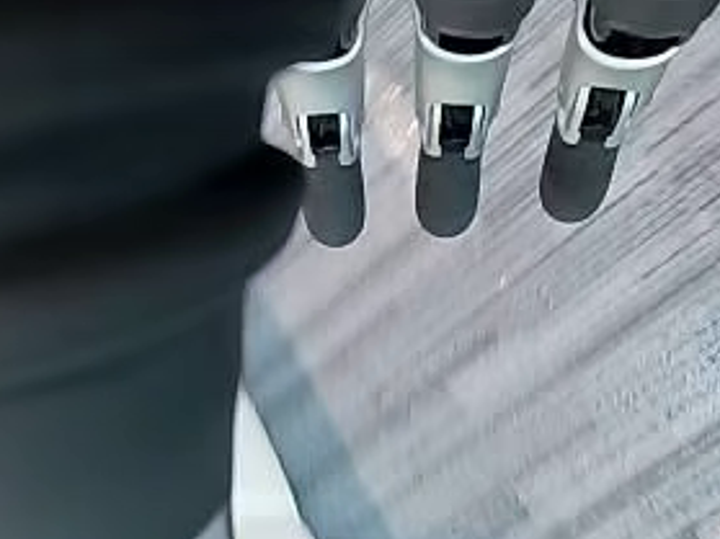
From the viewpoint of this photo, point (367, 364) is 673 mm away.
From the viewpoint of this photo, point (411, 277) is 664 mm away.
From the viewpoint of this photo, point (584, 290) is 592 mm away.
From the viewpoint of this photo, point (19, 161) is 49 mm away.
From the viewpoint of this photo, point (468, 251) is 642 mm away.
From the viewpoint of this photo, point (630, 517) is 555 mm away.
